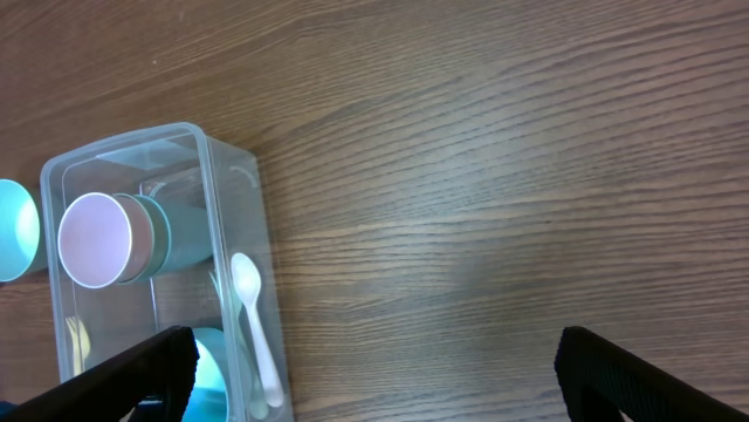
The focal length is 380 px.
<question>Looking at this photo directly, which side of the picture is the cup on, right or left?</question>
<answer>left</answer>
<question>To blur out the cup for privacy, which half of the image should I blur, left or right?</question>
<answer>left</answer>
